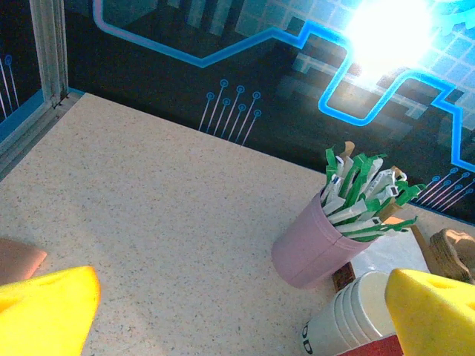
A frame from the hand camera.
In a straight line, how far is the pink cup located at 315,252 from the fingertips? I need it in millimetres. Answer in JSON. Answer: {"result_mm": 350}
